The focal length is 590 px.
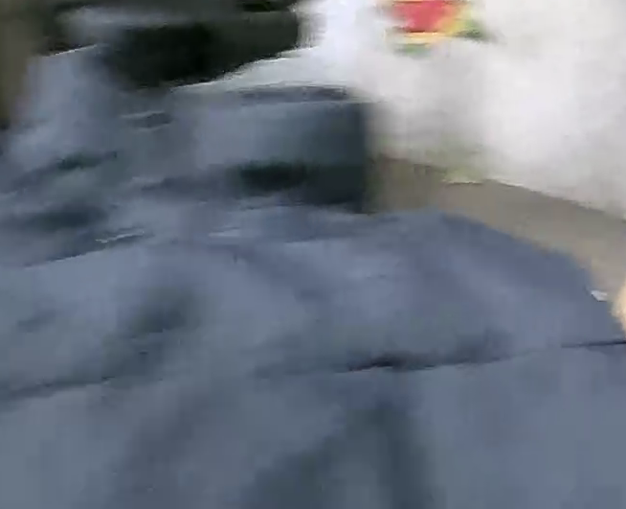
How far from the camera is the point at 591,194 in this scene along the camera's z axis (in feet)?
6.536

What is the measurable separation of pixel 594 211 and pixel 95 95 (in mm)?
1988

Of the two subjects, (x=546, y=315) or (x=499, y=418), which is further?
(x=546, y=315)

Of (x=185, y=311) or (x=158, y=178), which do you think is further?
(x=158, y=178)

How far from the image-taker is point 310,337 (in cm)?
21.3

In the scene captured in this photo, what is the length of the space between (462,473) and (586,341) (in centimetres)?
9.4

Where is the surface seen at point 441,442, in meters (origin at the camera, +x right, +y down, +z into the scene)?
(0.046, 0.061, 0.193)

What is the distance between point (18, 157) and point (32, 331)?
23.3cm

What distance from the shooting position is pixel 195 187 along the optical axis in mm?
370

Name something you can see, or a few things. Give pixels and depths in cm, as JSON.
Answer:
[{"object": "jacket", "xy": [163, 373], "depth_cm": 18.1}]

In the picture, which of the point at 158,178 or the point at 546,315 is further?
the point at 158,178

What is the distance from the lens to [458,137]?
1.881 meters

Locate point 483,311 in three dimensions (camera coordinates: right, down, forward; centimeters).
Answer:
(7.6, 2.1, 25.3)

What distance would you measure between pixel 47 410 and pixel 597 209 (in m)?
2.190

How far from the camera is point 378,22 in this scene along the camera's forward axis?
5.524ft

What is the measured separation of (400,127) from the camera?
6.105ft

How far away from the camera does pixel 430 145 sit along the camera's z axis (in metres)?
1.894

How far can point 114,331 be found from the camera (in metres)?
0.190
